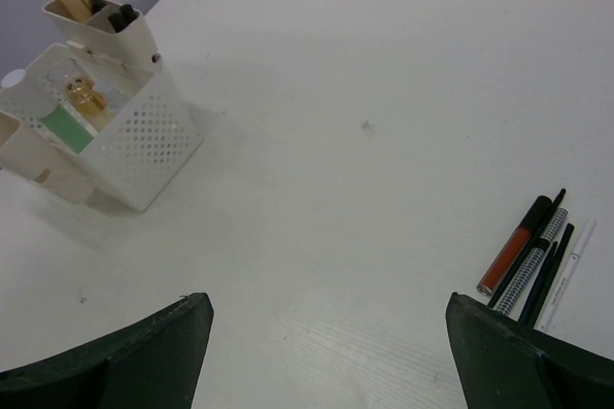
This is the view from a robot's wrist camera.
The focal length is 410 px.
**Determine whether the black cap at [541, 205] is within 500 millimeters of the end-effector fingertips. Reply YES or NO.**
YES.

